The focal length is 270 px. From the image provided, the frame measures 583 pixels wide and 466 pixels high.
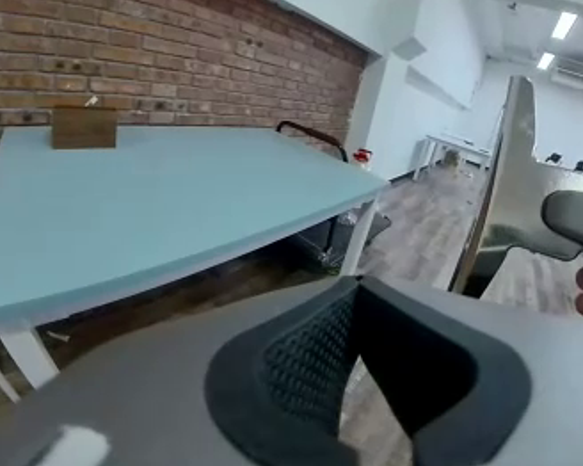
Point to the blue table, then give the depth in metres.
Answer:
(144, 200), 0.569 metres

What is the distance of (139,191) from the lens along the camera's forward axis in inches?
23.31

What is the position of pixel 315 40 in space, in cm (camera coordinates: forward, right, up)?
(128.2, 9.8, 110.7)

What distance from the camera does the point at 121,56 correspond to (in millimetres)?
770

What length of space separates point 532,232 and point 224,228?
513mm

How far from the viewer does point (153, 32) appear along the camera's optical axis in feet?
2.573

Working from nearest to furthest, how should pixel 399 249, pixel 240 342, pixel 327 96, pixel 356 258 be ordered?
pixel 240 342
pixel 356 258
pixel 327 96
pixel 399 249

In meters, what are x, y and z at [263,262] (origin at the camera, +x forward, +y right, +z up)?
(1.615, -0.158, -0.169)

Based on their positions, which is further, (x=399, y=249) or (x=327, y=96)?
(x=399, y=249)

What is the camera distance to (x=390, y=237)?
6.910 ft

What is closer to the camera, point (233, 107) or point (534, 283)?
point (233, 107)

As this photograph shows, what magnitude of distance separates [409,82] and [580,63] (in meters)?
4.625

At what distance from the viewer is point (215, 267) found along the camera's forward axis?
149.1 cm

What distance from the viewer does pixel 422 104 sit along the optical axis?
2.819 metres

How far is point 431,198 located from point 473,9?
123.17 inches

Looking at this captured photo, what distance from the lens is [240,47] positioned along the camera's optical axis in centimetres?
104.0

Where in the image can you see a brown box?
[84, 127]

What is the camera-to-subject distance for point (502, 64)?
3664 mm

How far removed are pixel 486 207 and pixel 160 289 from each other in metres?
1.388
